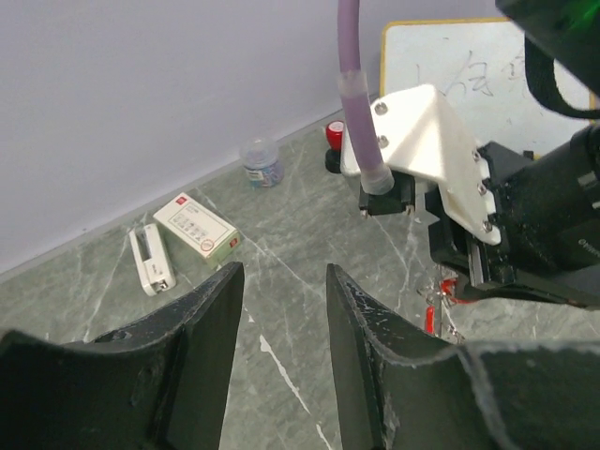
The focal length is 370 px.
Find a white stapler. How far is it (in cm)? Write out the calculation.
Location: (157, 278)
Opposite edges: (136, 265), (166, 254)
Apparent size = sqrt((166 - 136)**2 + (265 - 254)**2) = 32 px
Actual size ~ 3.9 cm
Distance = focal length * actual size / apparent size = 370 * 3.9 / 32 = 45.1 cm
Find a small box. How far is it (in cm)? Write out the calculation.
Location: (201, 229)
Opposite edges: (185, 241), (211, 212)
Apparent size = sqrt((211 - 185)**2 + (241 - 212)**2) = 39 px
Actual size ~ 5.3 cm
Distance = focal length * actual size / apparent size = 370 * 5.3 / 39 = 50.3 cm
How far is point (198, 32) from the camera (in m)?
0.467
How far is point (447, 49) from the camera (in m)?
0.548
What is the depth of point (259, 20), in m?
0.500
